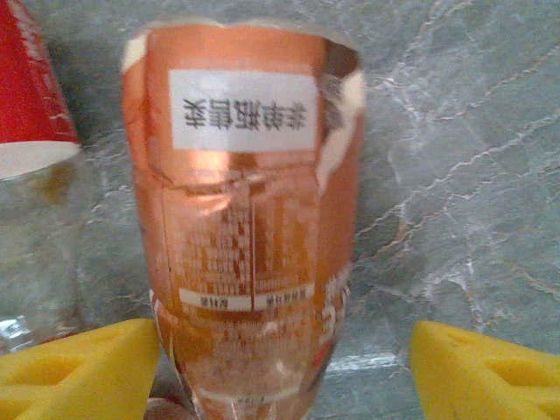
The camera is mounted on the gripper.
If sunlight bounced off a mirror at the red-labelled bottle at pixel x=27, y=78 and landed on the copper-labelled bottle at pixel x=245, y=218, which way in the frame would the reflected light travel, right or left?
Right.
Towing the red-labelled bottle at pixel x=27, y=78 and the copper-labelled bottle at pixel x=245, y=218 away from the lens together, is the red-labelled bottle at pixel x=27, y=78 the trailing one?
No.
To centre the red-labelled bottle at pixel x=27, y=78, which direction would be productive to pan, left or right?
Left.
